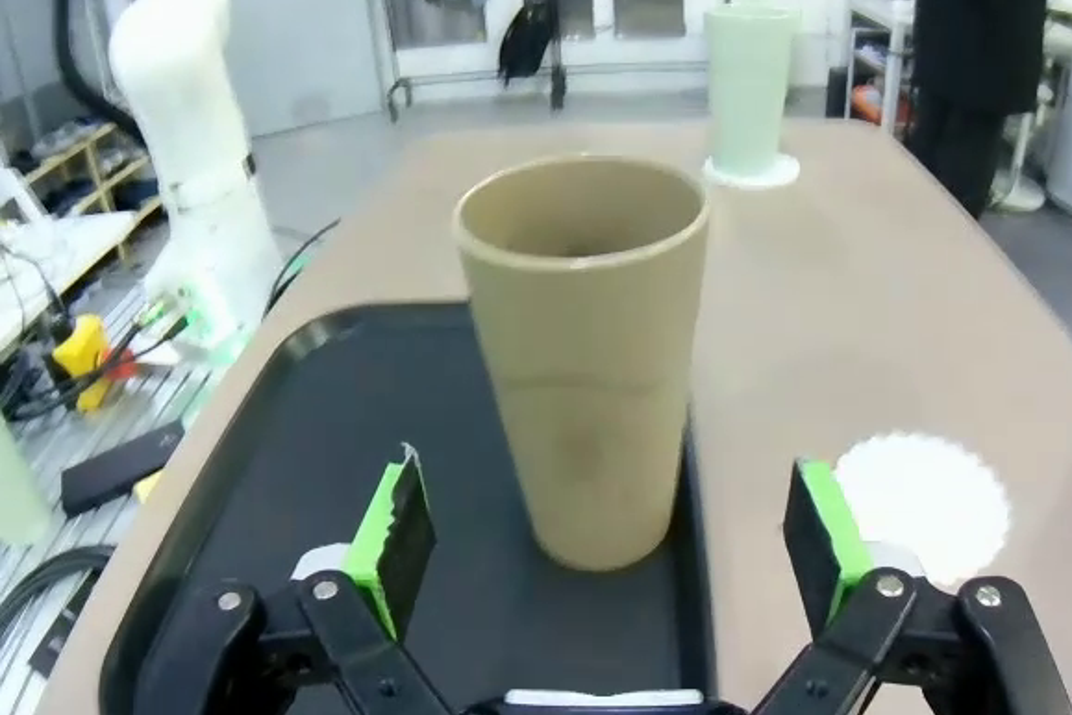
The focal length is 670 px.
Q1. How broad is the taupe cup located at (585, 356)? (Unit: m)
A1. Approx. 0.07 metres.

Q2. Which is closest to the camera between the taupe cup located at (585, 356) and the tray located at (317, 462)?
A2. The taupe cup.

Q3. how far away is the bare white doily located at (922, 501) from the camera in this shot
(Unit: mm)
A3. Approx. 296 millimetres.

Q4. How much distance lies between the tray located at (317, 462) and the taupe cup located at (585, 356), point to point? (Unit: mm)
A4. Approx. 211 millimetres.

